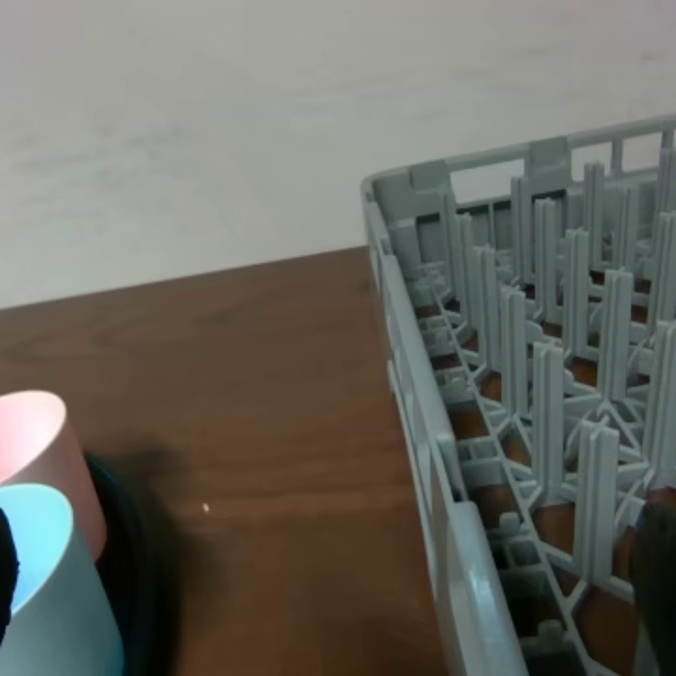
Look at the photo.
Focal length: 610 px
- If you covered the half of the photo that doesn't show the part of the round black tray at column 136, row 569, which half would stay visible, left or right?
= left
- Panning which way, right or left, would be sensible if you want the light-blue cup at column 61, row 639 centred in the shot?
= left
